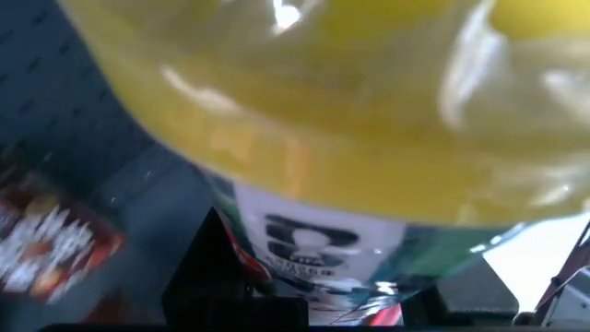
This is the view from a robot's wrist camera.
Q1. Please determine whether the point at (x=30, y=197) is closer to the camera than the point at (x=90, y=193). Return a boolean.
A1. true

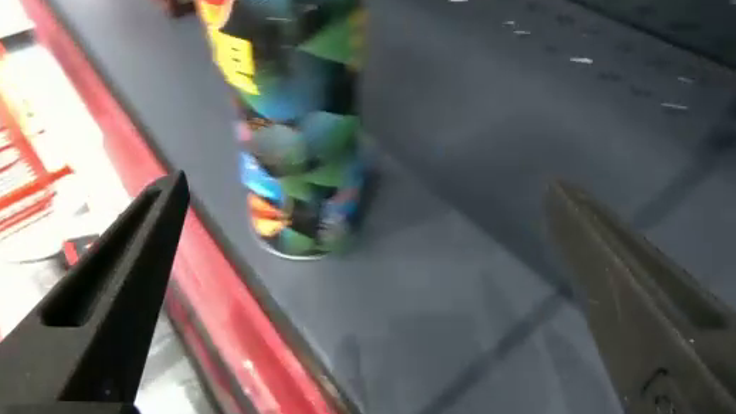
Q2. Please determine whether the point at (x=653, y=411) is closer to the camera than the point at (x=126, y=160). Return a boolean.
A2. true

